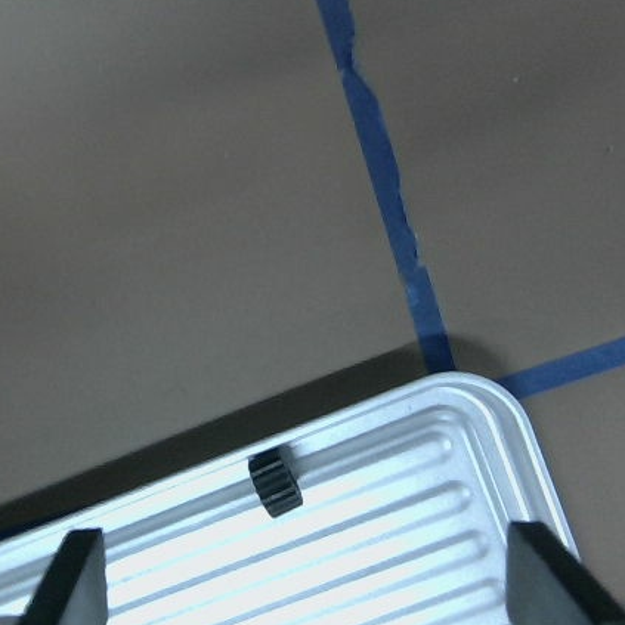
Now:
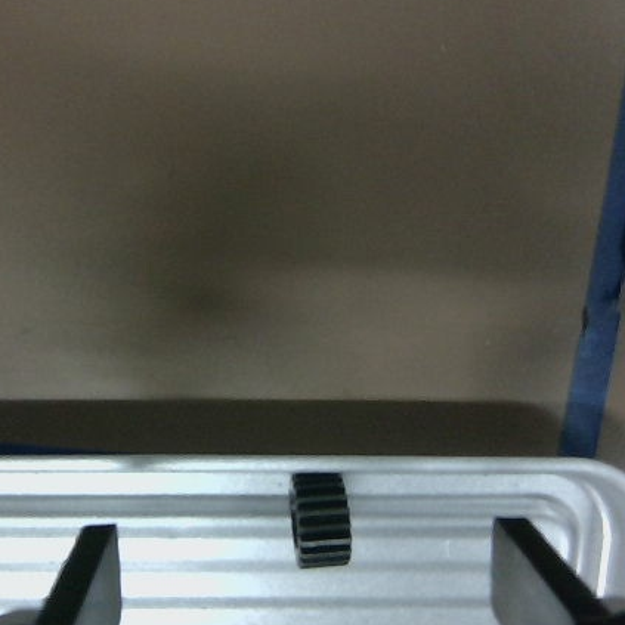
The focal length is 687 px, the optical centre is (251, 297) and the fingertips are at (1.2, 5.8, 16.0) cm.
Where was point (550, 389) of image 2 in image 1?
[403, 335]
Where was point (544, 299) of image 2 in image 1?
[368, 275]
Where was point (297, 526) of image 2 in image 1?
[258, 492]
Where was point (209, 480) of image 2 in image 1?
[201, 484]
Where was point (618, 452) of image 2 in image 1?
[471, 358]
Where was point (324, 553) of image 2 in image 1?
[278, 502]
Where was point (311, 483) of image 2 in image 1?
[256, 460]
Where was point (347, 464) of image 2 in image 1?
[285, 437]
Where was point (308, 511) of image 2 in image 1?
[260, 479]
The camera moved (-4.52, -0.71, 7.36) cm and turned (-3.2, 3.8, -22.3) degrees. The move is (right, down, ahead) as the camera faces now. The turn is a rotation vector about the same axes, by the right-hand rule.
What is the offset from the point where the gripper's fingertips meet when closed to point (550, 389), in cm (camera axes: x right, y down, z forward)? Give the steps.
Match in image 1: (403, 335)
Lens distortion: small
With the camera's turn undone = (403, 335) rotated by (3.2, -3.8, 22.3) degrees = (339, 343)
Disparity in x = 339 - 550 = -211 px
Pixels from centre = 339 - 251 = 88 px
Depth = (focal length * move right - pixels from centre * move ahead) / disparity = (687 * (-4.52) - 88 * 7.36) / (-211) = (-3105.24 - 647.68) / (-211) = -3752.92 / (-211) = 17.8 cm
Right of the camera = (x - centre x) * depth / focal length = (550 - 251) * 17.8 / 687 = 7.7 cm
Down from the camera = (y - centre y) * depth / focal length = (389 - 297) * 17.8 / 687 = 2.4 cm
Offset = (right, down, depth) - fingertips = (7.7, 2.4, 17.8) - (1.2, 5.8, 16.0) = (6.5, -3.4, 1.8) cm
Is that point where the fingertips would close? no
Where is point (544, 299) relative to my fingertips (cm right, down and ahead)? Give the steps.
Match in image 1: (368, 275)
Lens distortion: small
With the camera's turn undone = (368, 275) rotated by (3.2, -3.8, 22.3) degrees = (330, 275)
Disparity in x = 330 - 544 = -214 px
Pixels from centre = 330 - 251 = 79 px
Depth = (focal length * move right - pixels from centre * move ahead) / disparity = (687 * (-4.52) - 79 * 7.36) / (-214) = (-3105.24 - 581.44) / (-214) = -3686.68 / (-214) = 17.2 cm
Right of the camera = (x - centre x) * depth / focal length = (544 - 251) * 17.2 / 687 = 7.3 cm
Down from the camera = (y - centre y) * depth / focal length = (299 - 297) * 17.2 / 687 = 0.1 cm
Offset = (right, down, depth) - fingertips = (7.3, 0.1, 17.2) - (1.2, 5.8, 16.0) = (6.1, -5.7, 1.2) cm
Is that point where the fingertips would close? no
